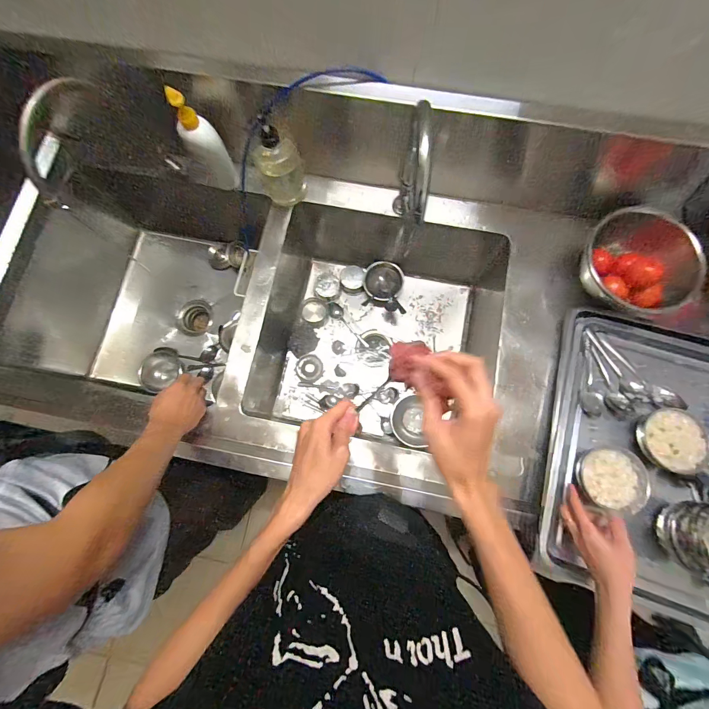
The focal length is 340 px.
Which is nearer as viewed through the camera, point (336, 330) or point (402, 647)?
point (402, 647)

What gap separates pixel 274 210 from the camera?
2.639ft

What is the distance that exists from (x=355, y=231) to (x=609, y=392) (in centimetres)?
79.3

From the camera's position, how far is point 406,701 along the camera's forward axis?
29.0cm

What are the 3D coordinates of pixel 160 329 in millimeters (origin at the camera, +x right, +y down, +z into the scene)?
(-632, -82, 1117)

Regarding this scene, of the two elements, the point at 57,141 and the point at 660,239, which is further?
the point at 57,141

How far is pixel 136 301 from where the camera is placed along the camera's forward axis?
107.2cm

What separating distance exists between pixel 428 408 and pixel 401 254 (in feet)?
2.576

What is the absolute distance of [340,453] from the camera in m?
0.391

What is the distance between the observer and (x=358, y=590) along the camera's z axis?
0.426 m

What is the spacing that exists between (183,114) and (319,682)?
0.839 meters

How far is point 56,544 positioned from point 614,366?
0.889 m

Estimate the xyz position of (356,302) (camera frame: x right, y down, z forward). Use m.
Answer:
(0.006, -0.157, 1.032)

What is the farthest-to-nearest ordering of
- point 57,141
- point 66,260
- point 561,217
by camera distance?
1. point 66,260
2. point 57,141
3. point 561,217

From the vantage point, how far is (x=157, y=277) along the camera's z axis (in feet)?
3.548

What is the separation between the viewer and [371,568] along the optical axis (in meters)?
0.463

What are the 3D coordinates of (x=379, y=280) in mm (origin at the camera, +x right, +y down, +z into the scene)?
(75, -221, 1023)

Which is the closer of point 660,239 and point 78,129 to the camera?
point 660,239

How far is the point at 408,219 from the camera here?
100.5cm

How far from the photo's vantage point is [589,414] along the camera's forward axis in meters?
0.655

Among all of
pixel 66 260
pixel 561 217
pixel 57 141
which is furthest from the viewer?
pixel 66 260

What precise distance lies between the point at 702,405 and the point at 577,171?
1.764ft

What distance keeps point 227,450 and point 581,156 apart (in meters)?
0.960
